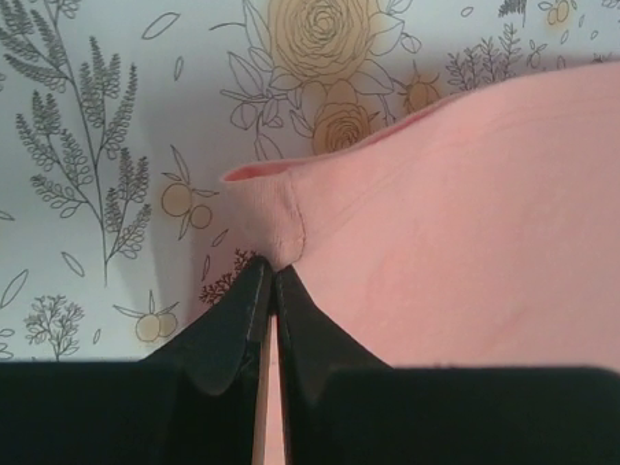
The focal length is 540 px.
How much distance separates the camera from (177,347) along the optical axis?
8.5 cm

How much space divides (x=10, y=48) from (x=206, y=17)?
0.187 ft

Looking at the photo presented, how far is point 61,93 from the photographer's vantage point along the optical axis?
14.8cm

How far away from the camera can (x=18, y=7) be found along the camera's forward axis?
0.443ft

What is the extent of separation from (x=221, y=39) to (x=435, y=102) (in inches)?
3.76

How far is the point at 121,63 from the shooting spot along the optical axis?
15.3 cm

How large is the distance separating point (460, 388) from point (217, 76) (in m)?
0.153

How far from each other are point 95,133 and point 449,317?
18.2cm

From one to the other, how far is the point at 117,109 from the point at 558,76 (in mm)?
198

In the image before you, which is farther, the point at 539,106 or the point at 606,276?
the point at 606,276

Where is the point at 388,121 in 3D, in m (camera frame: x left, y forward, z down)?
(-0.031, 0.211, -0.044)

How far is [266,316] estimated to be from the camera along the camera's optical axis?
0.101 m

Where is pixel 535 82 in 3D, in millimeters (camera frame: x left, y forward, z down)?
(-100, 243, -67)

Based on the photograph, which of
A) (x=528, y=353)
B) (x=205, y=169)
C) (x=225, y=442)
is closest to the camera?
(x=225, y=442)

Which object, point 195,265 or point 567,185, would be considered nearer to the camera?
point 195,265

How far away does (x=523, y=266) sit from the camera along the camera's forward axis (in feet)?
0.914

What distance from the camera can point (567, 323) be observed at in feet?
1.032

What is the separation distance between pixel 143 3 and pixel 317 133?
0.075 metres

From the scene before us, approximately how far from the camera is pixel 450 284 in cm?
25.5

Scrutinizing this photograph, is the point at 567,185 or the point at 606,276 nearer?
the point at 567,185

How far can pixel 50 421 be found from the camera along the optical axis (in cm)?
3.1

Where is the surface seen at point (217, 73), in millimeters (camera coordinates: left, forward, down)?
(30, 169, -51)

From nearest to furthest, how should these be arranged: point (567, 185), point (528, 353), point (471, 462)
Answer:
1. point (471, 462)
2. point (567, 185)
3. point (528, 353)
